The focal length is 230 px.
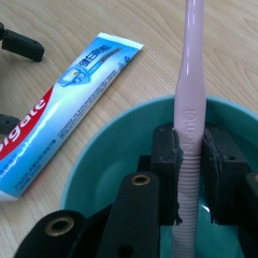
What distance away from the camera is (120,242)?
5.0 cm

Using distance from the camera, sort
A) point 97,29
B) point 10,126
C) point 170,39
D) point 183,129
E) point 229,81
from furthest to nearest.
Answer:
point 97,29, point 170,39, point 10,126, point 229,81, point 183,129

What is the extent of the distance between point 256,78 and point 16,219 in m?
0.241

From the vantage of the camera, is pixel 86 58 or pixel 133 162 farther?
pixel 86 58

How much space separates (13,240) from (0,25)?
0.211 m

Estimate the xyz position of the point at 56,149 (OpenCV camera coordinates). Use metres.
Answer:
(-0.062, 0.018, 0.218)

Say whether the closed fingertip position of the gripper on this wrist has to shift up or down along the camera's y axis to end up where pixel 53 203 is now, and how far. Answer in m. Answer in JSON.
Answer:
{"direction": "down", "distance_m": 0.055}

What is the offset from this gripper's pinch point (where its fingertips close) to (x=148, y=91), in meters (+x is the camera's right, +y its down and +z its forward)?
(-0.007, -0.043, 0.120)

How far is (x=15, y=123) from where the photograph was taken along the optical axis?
0.759 feet

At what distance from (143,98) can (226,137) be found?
14.7 cm

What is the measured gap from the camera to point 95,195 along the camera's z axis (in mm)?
109

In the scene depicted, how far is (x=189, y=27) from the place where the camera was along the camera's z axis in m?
0.090

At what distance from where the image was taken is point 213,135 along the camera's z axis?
8.9 centimetres

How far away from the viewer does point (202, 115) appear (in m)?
0.091

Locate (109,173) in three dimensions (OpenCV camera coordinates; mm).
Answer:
(-9, 22, 117)

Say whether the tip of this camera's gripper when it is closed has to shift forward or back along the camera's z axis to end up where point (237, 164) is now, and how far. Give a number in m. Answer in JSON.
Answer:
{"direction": "back", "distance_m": 0.038}

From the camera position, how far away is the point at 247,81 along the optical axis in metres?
0.203

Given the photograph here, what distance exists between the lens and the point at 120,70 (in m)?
0.243

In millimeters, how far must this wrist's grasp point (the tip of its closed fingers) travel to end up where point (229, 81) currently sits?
131

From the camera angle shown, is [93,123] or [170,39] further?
[170,39]

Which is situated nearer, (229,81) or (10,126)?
(229,81)

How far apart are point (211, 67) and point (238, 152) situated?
0.168m

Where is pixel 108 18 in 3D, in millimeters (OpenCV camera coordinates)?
(-25, -139, 302)

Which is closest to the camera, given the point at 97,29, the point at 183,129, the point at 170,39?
the point at 183,129

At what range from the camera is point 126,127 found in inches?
4.37

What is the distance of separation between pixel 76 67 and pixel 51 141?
0.078 metres
